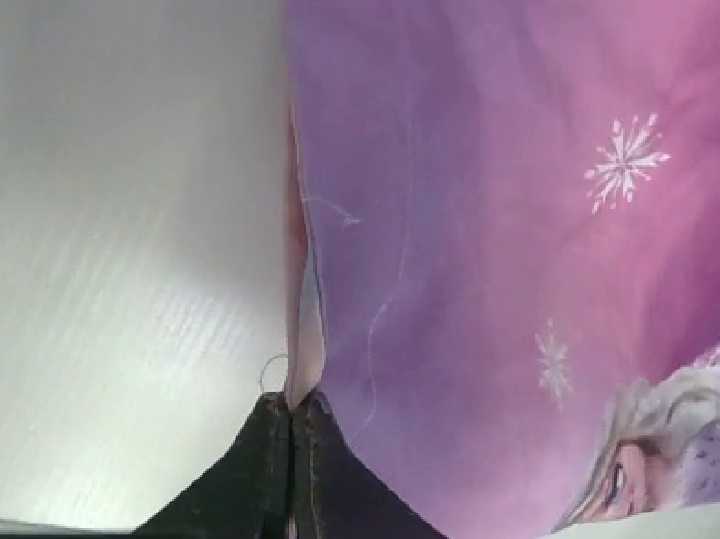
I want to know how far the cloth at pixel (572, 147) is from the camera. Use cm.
Estimated at 29.1 centimetres.

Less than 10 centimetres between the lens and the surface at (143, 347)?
no

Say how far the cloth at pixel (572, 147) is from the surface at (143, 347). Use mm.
Roughly 181 millimetres.

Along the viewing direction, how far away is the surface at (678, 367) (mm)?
Roughly 386 millimetres from the viewpoint.

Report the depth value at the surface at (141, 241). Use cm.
I'd say 23.4 centimetres.

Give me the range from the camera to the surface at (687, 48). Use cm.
Around 29.7 centimetres.

